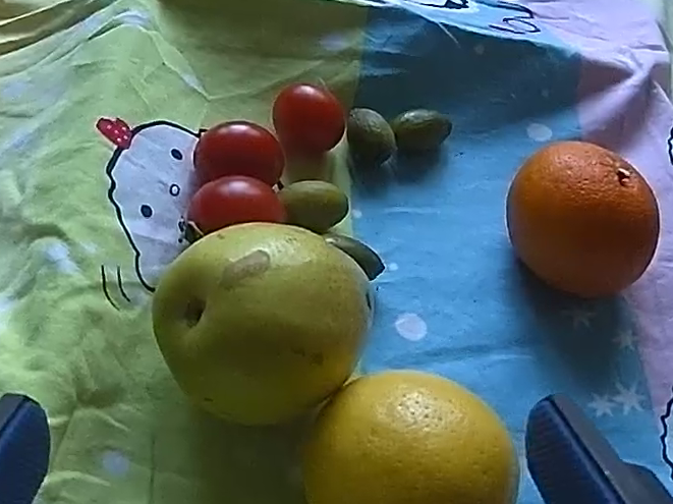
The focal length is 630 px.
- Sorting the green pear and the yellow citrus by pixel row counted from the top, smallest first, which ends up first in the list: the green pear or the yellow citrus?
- The green pear.
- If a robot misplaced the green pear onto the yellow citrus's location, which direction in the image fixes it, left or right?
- Left.
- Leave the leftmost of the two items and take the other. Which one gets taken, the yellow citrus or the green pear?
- The yellow citrus.
